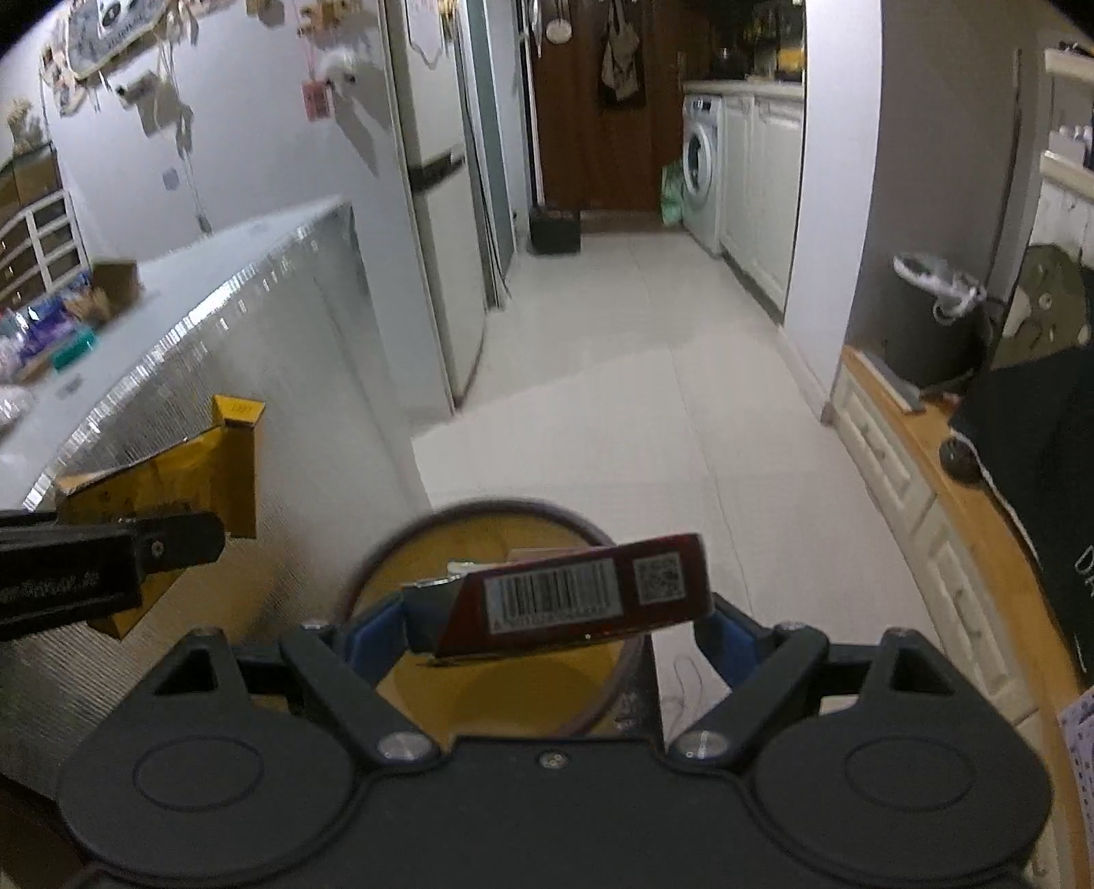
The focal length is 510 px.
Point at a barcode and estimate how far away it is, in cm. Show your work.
Location: (571, 593)
Opposite edges: (487, 607), (617, 586)
Size in pixels = sqrt((617 - 487)^2 + (607 - 586)^2) = 132 px
Actual size ≈ 3.2 cm
Depth = focal length * actual size / size in pixels = 510 * 3.2 / 132 = 12.4 cm
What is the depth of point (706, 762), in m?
0.053
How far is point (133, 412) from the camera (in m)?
0.222
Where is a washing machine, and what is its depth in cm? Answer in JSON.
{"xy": [701, 109], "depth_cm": 196.3}
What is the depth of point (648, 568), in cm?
11.9
